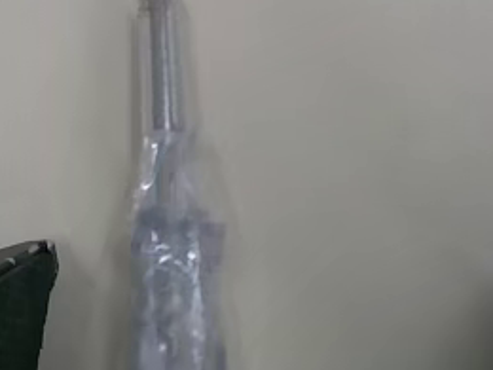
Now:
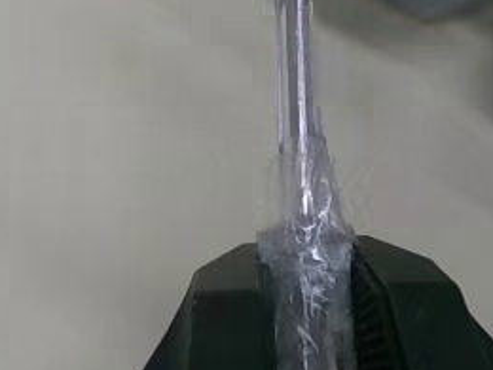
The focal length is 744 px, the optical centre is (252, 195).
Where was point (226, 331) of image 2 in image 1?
on the gripper
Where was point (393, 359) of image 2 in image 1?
on the gripper
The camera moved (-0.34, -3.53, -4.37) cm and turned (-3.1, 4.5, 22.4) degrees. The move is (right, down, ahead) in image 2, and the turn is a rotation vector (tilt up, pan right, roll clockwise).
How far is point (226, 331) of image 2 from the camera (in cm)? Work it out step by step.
Match in image 1: it moves with the camera, so can't triangulate
Estimated depth ≈ 7.4 cm
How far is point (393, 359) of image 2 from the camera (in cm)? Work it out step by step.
Match in image 1: it moves with the camera, so can't triangulate
Estimated depth ≈ 6.9 cm
